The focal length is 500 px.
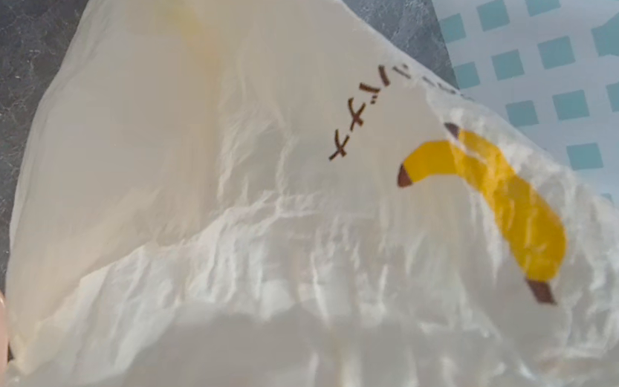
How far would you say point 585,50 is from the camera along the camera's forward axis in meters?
0.65

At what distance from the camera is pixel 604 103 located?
2.177ft

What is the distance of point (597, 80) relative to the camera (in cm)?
65.6

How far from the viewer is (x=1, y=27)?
0.848 ft

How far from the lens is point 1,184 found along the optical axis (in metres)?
0.25

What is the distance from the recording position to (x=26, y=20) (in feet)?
0.89

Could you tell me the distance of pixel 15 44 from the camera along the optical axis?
265mm
